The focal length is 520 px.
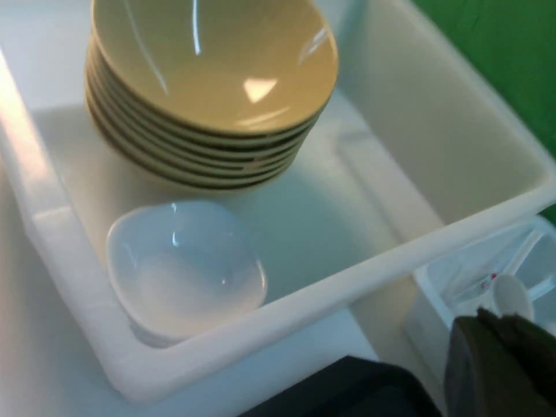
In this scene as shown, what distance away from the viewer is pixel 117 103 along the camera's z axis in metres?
0.451

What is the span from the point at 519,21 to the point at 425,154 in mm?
183

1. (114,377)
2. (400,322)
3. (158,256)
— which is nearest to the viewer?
(114,377)

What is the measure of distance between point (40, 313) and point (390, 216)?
1.305 ft

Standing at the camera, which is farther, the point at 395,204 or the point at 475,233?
the point at 395,204

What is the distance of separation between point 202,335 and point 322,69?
0.931 ft

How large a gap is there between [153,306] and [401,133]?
0.413 meters

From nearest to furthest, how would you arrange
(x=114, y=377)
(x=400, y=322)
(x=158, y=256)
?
(x=114, y=377)
(x=158, y=256)
(x=400, y=322)

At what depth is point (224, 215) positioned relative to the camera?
1.600ft

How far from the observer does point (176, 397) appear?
441 mm

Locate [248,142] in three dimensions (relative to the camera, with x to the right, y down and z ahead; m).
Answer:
(-0.025, -0.057, 0.453)

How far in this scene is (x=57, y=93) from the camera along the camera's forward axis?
60.0cm

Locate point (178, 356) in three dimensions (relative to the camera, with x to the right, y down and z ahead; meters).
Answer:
(-0.062, 0.093, 0.330)

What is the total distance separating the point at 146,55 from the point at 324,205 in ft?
0.840

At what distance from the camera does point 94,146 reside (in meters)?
0.584

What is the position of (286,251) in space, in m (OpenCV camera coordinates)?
(0.010, 0.047, 0.564)

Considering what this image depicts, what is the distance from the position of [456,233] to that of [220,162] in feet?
0.729

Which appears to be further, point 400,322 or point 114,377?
point 400,322

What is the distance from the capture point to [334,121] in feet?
2.394

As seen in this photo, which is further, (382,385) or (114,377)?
(382,385)

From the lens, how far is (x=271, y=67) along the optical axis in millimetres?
531

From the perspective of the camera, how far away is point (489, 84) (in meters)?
0.631

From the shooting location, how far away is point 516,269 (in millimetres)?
603
